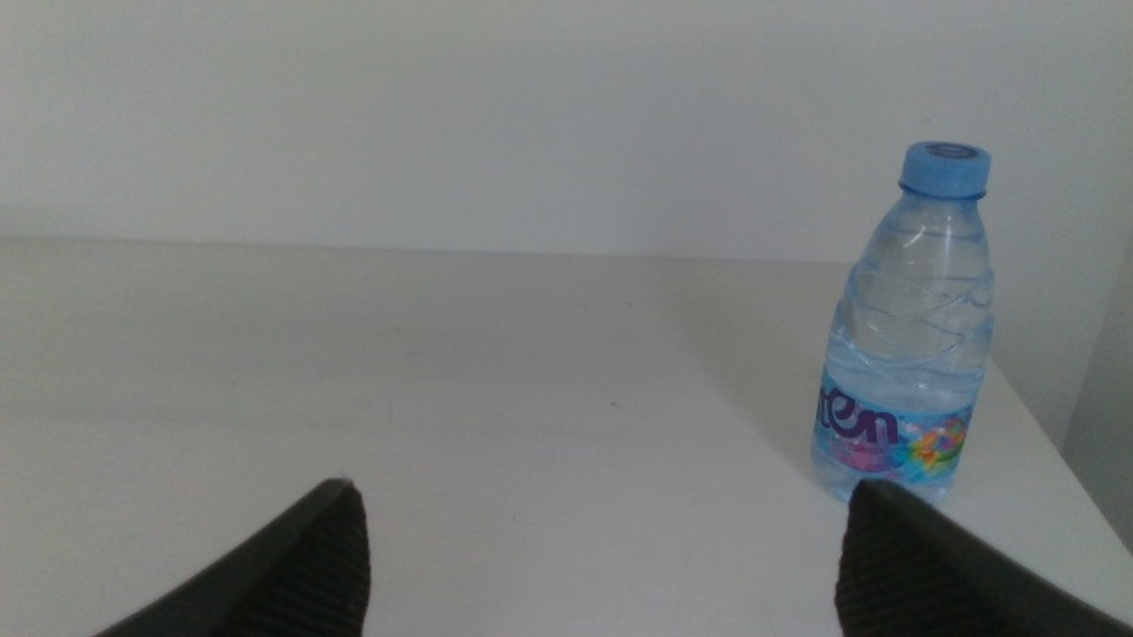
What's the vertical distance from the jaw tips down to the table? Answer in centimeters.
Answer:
The drop is 17.5 cm.
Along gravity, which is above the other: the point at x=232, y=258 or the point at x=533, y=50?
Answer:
It's the point at x=533, y=50.
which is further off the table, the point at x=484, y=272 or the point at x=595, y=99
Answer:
It's the point at x=595, y=99.
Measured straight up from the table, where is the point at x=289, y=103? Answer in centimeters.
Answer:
It's 11.4 cm up.
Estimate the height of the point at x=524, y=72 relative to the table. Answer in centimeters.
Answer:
Its height is 14.1 cm.
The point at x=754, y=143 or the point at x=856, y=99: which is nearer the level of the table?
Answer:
The point at x=754, y=143 is lower.
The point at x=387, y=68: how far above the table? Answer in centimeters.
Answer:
It's 14.2 cm up.
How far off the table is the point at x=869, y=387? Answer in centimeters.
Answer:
Its height is 7.1 cm.
